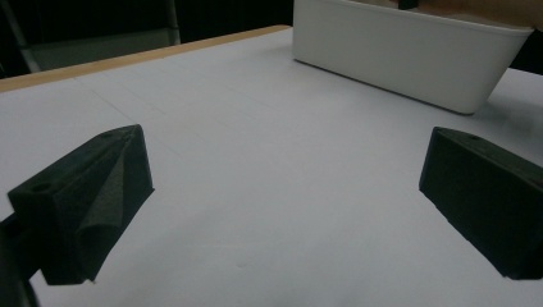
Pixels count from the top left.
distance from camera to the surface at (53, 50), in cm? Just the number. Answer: 138.1
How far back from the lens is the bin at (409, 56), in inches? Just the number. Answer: 12.7
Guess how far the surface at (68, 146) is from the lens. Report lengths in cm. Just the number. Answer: 23.1
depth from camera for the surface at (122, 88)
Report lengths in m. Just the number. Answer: 0.325
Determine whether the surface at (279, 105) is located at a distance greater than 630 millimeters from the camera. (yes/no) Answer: no
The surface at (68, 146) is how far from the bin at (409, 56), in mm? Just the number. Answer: 359
